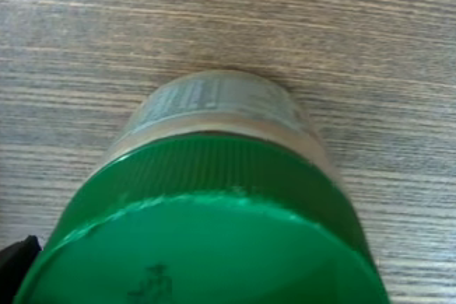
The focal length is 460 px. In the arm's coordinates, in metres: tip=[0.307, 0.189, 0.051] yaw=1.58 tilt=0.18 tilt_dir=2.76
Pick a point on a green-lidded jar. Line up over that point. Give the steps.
Green-lidded jar: pixel (203, 258)
Going straight down, the gripper lands at: (261, 265)
Gap right in the picture ≈ -0.010 m
Gap up in the picture ≈ 0.017 m
Picture right, in the arm's axes = (cos(yaw), sin(yaw)) = (cos(1.58), sin(1.58)) = (-0.009, 1.000)
Picture up, in the arm's axes = (-sin(yaw), cos(yaw)) = (-1.000, -0.009)
Move = gap right × picture right + gap up × picture up = -0.010 × (-0.009, 1.000) + 0.017 × (-1.000, -0.009) = (-0.017, -0.010) m
New position = tip + move = (0.307, 0.189) + (-0.017, -0.010) = (0.290, 0.179) m
Length of the move = √((-0.017)² + (-0.010)²) = 0.01972 m
Lined up before moving (within 0.02 m)? 0.01972 < 0.02, so yes
